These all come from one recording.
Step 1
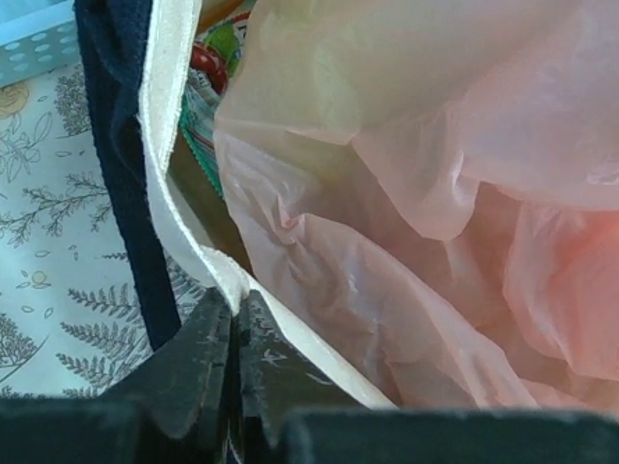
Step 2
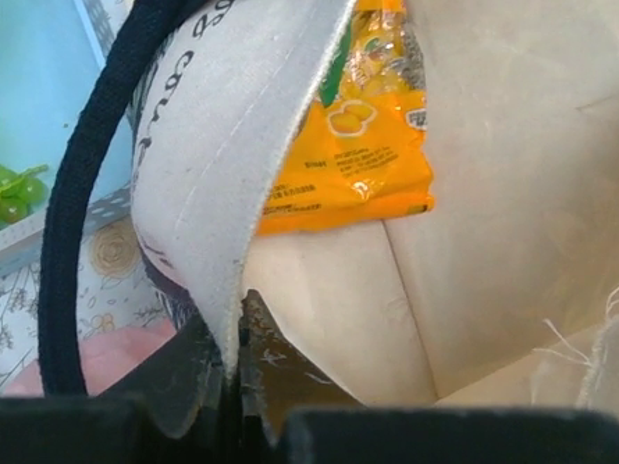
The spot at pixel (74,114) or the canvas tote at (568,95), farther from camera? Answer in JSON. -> {"result": "spot at pixel (74,114)"}
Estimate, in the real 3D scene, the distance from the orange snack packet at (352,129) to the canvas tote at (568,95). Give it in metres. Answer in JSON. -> {"result_m": 0.114}
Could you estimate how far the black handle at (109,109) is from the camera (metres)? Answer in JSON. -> {"result_m": 0.124}
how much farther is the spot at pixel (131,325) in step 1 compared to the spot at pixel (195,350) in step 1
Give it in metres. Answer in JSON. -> {"result_m": 0.248}
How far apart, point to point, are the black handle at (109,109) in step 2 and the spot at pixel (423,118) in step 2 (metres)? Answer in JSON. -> {"result_m": 0.266}
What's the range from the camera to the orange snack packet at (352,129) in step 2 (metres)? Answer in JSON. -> {"result_m": 0.348}
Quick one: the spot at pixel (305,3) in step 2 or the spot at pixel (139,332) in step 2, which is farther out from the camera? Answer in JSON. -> {"result": "spot at pixel (139,332) in step 2"}
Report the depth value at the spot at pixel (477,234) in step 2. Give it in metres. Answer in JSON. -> {"result_m": 0.359}
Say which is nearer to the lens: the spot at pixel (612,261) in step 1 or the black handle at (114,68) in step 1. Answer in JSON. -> {"result": "black handle at (114,68) in step 1"}
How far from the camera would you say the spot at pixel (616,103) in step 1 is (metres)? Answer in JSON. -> {"result_m": 0.183}
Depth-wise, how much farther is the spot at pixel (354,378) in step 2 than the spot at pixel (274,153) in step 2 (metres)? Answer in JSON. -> {"result_m": 0.266}
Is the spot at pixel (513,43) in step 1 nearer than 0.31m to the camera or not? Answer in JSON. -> {"result": true}
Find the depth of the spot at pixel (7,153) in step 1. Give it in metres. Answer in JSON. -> {"result_m": 0.340}
